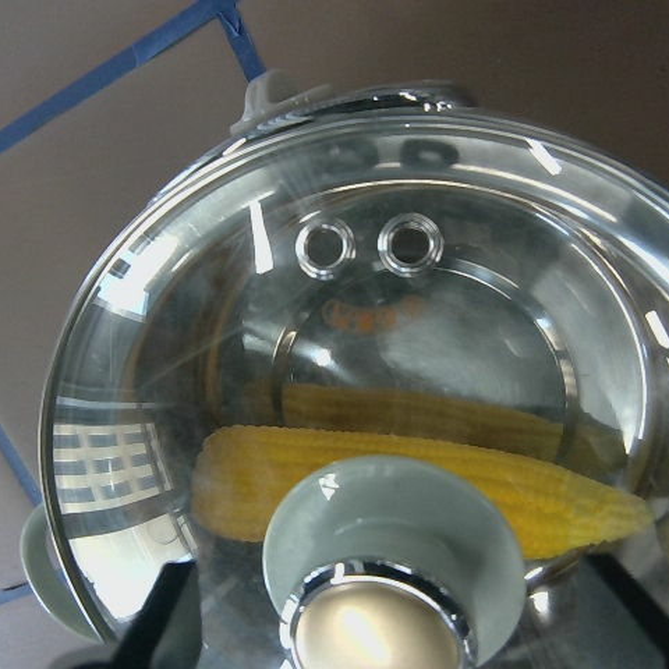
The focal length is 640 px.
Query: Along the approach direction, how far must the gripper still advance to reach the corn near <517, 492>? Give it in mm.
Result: about 79 mm
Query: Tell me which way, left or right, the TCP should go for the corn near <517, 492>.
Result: right
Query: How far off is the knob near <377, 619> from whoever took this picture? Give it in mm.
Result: about 130 mm
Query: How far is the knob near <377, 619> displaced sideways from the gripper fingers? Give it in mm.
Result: left: 4 mm
